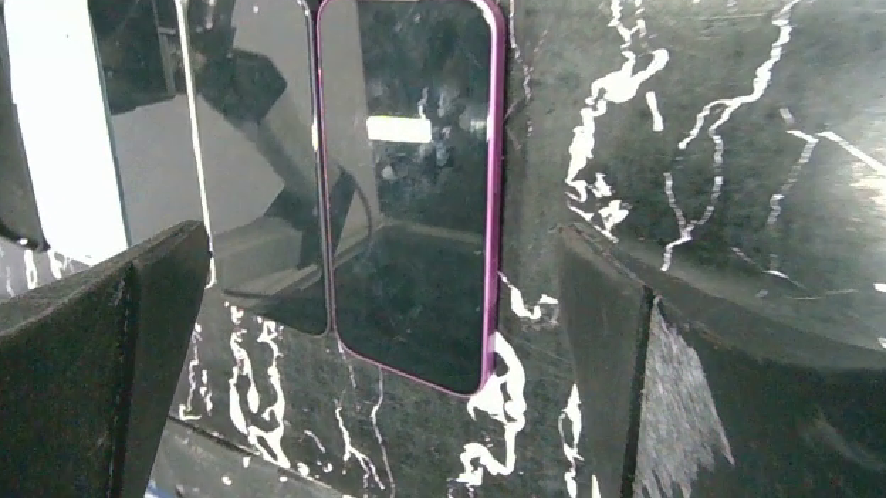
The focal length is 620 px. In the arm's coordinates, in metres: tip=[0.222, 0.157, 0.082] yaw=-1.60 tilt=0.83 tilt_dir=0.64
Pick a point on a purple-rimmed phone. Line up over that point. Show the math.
Purple-rimmed phone: at (411, 186)
Going straight down, the gripper lands at: (494, 175)
Offset right in the picture ≈ -0.034 m
Offset up in the picture ≈ -0.009 m
Picture right, in the arm's axes = (cos(yaw), sin(yaw)) = (cos(-1.60), sin(-1.60)) = (-0.029, -1.000)
Picture up, in the arm's axes = (-sin(yaw), cos(yaw)) = (1.000, -0.029)
Move = offset right × picture right + offset up × picture up = -0.034 × (-0.029, -1.000) + (-0.009) × (1.000, -0.029) = (-0.008, 0.034) m
Target = tip + move = (0.222, 0.157) + (-0.008, 0.034) = (0.214, 0.191) m
Length of the move = √((-0.008)² + 0.034²) = 0.035 m
Lined up before moving (within 0.02 m)? 0.035 ≥ 0.02, so no
